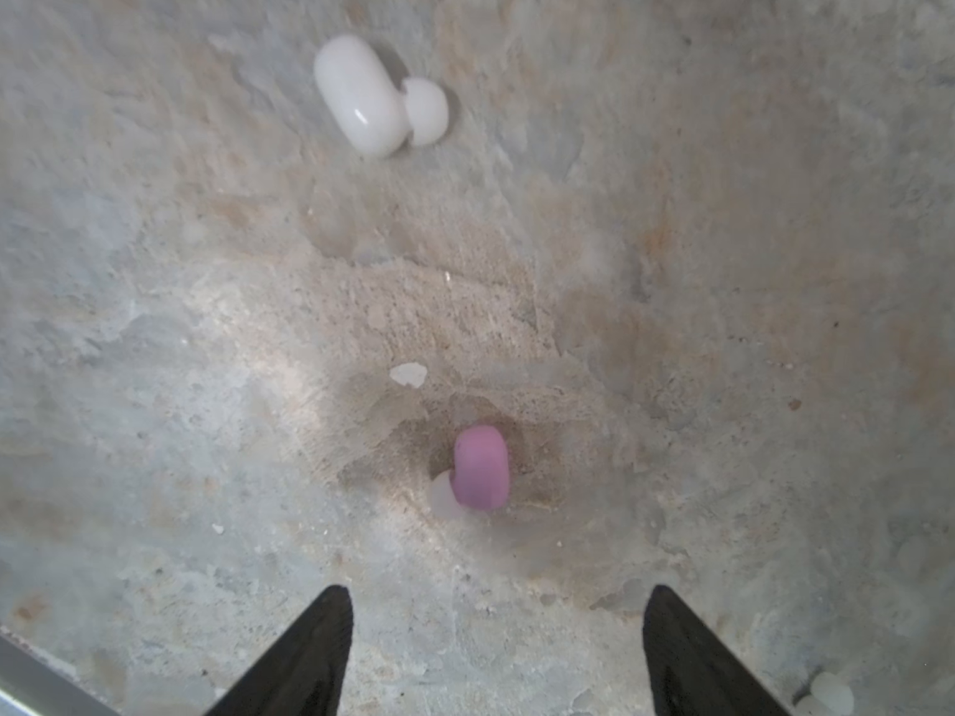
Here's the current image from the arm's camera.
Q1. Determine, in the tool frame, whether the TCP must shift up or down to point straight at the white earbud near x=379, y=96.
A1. Up.

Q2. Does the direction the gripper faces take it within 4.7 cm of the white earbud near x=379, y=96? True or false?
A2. False.

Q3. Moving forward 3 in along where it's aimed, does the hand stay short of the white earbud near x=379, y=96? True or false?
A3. False.

